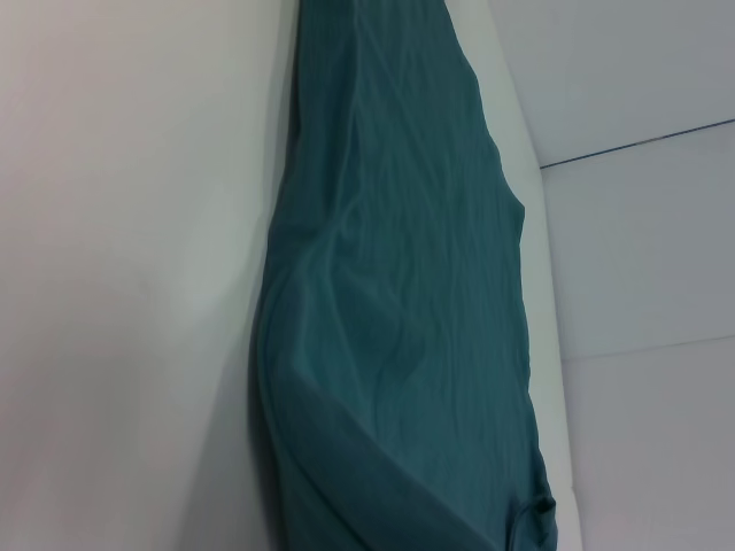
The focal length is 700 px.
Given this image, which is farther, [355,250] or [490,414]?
[490,414]

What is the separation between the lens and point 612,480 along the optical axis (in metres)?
0.92

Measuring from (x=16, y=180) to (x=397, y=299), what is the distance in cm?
24.9

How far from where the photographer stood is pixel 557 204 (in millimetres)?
1198

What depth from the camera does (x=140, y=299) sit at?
0.650 ft

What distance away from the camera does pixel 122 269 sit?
0.634ft

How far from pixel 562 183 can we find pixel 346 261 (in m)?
0.97

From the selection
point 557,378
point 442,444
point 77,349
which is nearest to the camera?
point 77,349

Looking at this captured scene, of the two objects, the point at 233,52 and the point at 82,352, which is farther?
the point at 233,52

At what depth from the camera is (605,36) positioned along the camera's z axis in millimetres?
1023

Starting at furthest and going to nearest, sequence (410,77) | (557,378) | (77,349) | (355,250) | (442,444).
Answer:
(557,378) → (410,77) → (442,444) → (355,250) → (77,349)

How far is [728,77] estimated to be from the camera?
1.06m

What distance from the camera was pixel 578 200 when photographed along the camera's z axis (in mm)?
1183

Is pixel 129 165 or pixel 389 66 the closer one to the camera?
pixel 129 165

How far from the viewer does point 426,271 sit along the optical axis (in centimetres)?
45.9

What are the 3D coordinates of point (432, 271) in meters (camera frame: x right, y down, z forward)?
(0.049, -0.006, 0.471)

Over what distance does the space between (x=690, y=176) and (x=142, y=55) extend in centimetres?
106.4

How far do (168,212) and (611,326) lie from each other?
0.93m

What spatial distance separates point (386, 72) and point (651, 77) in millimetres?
769

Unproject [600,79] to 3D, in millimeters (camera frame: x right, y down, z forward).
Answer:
(369, -308, 1084)

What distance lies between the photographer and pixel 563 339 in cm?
106.3

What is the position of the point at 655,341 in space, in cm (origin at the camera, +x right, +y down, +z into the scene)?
(41.4, 8.6, 99.0)

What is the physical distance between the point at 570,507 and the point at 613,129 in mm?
628
